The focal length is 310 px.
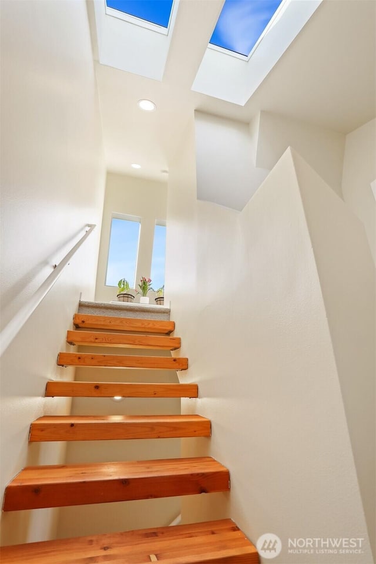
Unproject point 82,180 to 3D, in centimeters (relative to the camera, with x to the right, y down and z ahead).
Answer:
(-84, -81, 244)

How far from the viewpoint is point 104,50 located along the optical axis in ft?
8.34

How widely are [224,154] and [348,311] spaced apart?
7.41ft

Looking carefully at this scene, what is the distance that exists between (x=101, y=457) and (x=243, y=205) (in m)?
2.72

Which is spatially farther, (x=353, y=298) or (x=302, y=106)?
(x=302, y=106)

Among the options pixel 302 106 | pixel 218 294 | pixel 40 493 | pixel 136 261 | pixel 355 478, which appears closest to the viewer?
pixel 355 478

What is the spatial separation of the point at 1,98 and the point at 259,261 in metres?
1.07

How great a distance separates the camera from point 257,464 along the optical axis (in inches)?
45.5

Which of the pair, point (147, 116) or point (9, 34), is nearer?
point (9, 34)

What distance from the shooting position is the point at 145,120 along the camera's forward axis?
313cm

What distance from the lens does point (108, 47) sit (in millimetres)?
2562

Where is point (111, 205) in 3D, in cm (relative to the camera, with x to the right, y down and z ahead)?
(-113, -114, 454)

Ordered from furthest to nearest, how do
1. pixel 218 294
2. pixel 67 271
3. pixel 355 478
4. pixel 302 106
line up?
pixel 302 106 > pixel 67 271 > pixel 218 294 > pixel 355 478

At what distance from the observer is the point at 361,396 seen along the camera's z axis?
2.62ft

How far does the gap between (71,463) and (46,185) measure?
8.94 feet

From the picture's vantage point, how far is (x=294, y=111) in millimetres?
2734

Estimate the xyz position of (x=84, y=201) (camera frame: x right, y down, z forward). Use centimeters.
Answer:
(-88, -68, 260)

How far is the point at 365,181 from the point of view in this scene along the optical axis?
8.27 ft

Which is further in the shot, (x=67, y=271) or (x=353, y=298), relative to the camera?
(x=67, y=271)

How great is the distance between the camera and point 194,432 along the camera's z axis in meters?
1.64

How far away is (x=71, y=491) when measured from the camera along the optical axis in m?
1.16

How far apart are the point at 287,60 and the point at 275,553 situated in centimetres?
289

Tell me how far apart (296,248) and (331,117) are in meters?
2.36
